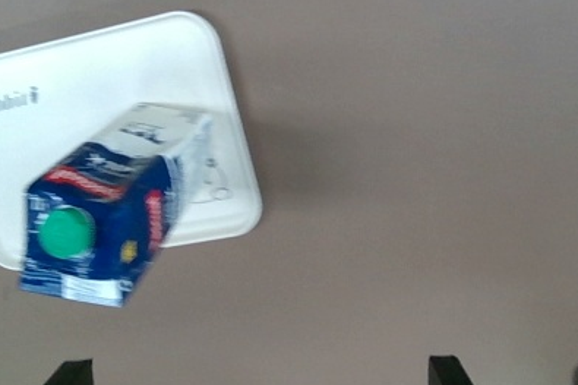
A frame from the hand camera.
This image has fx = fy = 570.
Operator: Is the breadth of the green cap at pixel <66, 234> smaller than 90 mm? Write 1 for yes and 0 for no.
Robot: 1
